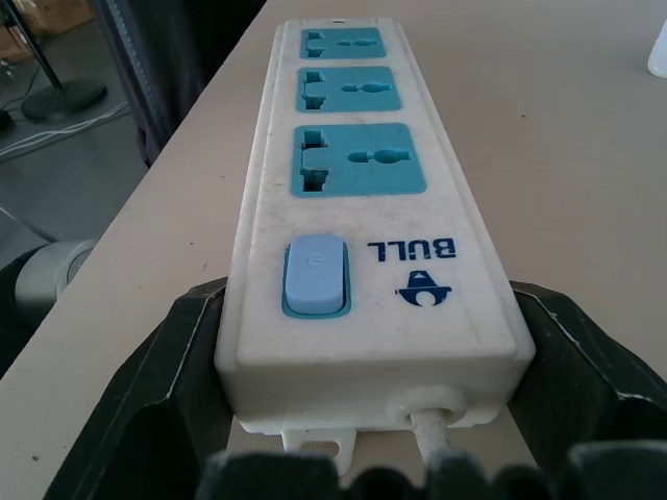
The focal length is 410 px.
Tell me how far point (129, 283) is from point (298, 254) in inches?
3.68

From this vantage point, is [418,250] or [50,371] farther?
[50,371]

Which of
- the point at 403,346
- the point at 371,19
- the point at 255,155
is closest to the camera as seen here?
the point at 403,346

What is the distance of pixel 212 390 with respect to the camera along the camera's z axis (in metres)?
0.069

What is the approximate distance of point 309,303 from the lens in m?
0.073

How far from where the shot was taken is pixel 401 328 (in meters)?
0.072

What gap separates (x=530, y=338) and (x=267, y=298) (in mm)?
47

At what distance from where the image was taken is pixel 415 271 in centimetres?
8.0

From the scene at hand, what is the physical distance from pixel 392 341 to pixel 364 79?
0.328 ft

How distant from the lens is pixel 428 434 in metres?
0.074

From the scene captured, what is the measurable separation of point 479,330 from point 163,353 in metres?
0.053

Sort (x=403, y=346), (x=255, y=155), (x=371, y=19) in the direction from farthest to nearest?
(x=371, y=19) → (x=255, y=155) → (x=403, y=346)

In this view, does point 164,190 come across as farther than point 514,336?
Yes

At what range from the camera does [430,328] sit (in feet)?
0.235

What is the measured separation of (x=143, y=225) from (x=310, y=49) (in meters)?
0.096

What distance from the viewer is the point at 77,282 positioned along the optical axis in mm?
146

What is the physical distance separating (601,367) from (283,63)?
13.7 centimetres

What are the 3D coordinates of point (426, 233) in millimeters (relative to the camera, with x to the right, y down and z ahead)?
(21, -3, 87)

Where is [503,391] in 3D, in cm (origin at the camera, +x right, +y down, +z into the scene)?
(3.3, 2.6, 7.6)

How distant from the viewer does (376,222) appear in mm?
90

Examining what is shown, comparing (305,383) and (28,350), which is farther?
(28,350)

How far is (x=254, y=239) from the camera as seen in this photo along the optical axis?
8.8 cm

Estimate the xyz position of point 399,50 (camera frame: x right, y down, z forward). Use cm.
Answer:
(2.7, -7.6, 15.7)
